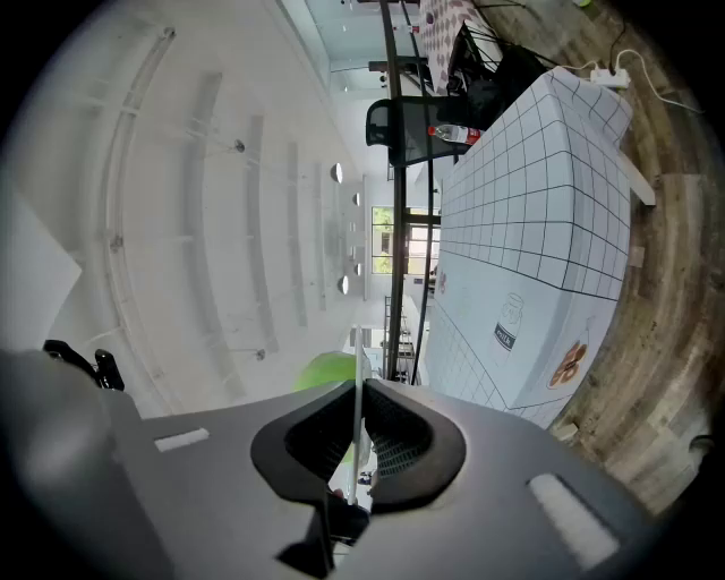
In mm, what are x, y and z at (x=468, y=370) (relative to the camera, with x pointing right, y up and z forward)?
(384, -283, 539)

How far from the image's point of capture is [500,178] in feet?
1.12

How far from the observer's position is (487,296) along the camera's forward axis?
18.00 inches

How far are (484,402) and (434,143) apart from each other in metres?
1.13

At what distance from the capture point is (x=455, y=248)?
0.69 metres

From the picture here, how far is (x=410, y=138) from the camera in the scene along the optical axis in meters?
0.69

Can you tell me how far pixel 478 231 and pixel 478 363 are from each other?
0.44 metres

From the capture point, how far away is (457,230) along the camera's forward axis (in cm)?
67.4

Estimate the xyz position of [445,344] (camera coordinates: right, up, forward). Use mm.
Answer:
(412, -257, 791)

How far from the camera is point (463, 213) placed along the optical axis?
1.949 feet

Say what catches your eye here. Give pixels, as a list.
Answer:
- vegetable [323,373]

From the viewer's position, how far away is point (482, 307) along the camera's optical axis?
48.8cm

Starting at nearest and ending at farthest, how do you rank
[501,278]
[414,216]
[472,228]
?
[501,278], [472,228], [414,216]

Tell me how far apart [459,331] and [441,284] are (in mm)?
325

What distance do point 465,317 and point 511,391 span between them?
33.8 centimetres

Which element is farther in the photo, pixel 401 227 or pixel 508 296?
pixel 401 227

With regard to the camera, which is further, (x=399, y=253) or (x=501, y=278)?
(x=399, y=253)

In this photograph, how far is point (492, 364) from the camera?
404 millimetres
